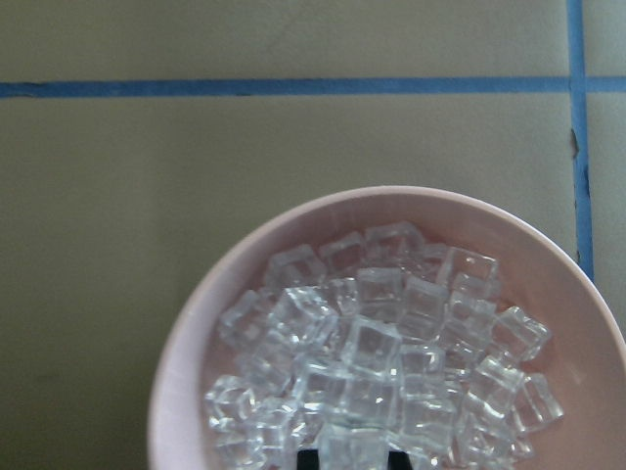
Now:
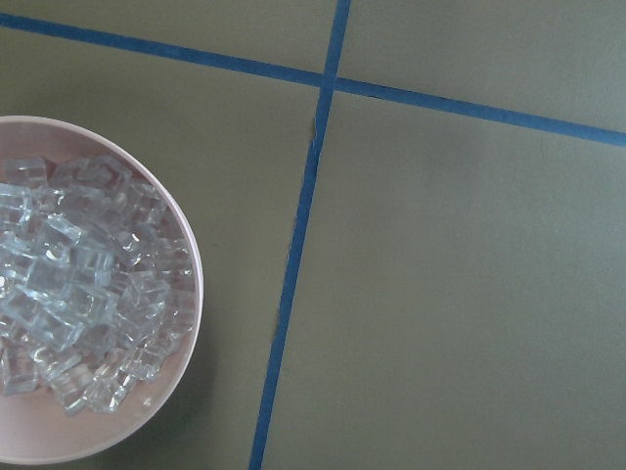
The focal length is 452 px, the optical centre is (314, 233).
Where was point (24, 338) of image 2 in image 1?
out of view
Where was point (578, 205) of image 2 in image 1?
out of view
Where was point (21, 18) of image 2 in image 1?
[201, 82]
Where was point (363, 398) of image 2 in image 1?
out of view
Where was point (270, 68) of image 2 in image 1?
[509, 81]
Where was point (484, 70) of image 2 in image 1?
out of view
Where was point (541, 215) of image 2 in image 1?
out of view
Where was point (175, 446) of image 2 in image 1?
out of view
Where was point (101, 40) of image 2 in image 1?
[306, 90]
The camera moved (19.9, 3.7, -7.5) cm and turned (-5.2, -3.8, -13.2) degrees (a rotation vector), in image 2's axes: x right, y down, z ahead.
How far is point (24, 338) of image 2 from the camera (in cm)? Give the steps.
In image 1: out of view, so can't triangulate
Depth ≈ 30.3 cm
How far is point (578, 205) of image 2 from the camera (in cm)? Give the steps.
In image 1: out of view, so can't triangulate
Depth ≈ 35.5 cm
